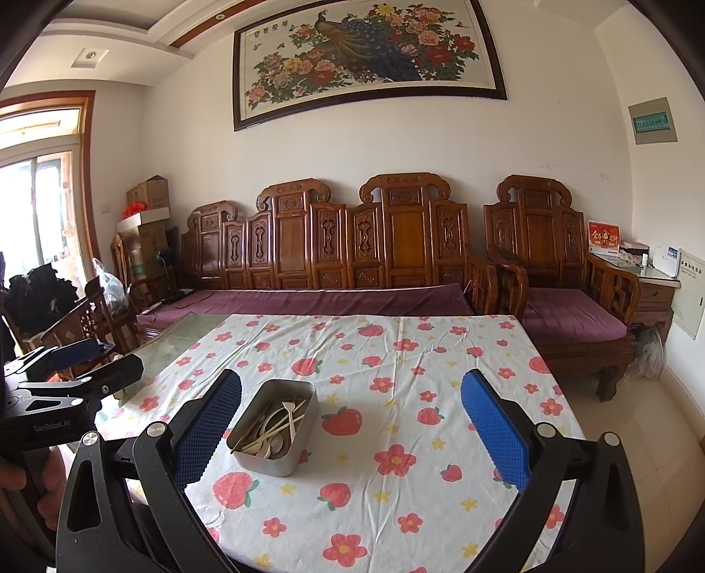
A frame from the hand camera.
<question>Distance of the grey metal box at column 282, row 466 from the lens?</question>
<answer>36 centimeters</answer>
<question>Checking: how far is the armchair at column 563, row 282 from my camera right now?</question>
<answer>123 centimeters</answer>
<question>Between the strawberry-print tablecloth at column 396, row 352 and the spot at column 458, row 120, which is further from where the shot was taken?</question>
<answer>the spot at column 458, row 120</answer>
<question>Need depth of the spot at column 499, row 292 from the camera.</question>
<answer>103 centimeters</answer>
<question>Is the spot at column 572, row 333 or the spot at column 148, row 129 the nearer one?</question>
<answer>the spot at column 572, row 333</answer>
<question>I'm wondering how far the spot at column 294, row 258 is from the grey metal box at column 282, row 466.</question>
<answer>141 centimeters</answer>
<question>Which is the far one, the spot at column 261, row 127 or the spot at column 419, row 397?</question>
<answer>the spot at column 261, row 127</answer>
